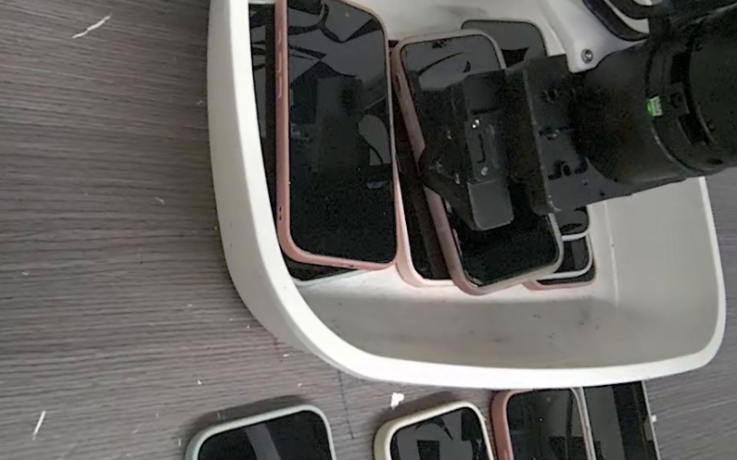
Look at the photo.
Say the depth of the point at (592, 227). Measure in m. 0.482
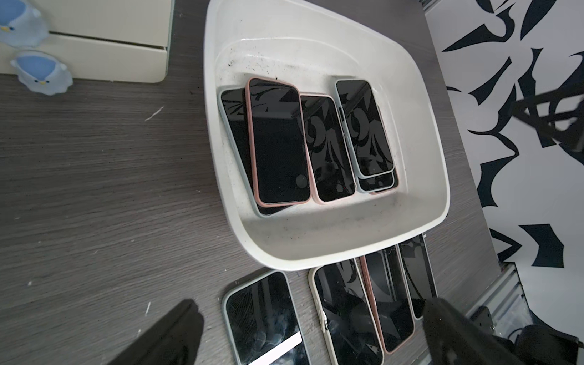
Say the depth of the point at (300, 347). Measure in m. 0.272
